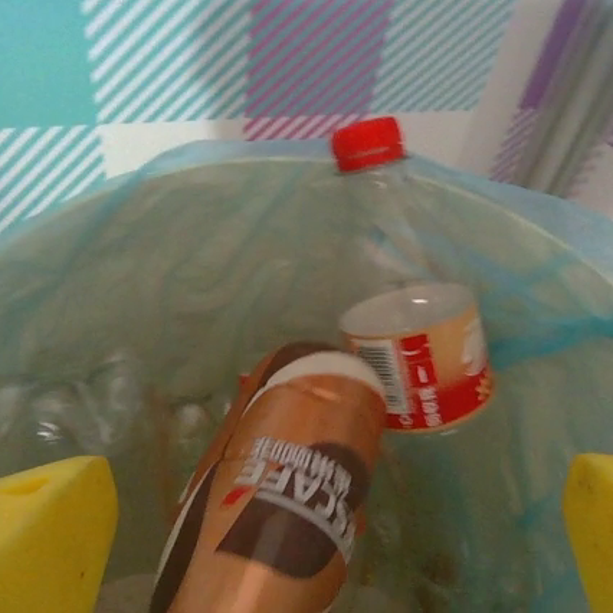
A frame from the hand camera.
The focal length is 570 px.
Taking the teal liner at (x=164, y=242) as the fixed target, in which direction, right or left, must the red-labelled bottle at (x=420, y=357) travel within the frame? left
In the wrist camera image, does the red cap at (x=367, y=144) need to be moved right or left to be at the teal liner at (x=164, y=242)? left
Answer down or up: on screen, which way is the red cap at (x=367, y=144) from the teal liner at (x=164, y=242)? up
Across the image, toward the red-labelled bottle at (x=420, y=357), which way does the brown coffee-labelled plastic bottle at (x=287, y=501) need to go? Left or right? right
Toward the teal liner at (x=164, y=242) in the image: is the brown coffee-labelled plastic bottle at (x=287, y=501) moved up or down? up
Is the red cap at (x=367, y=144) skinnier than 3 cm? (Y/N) Y
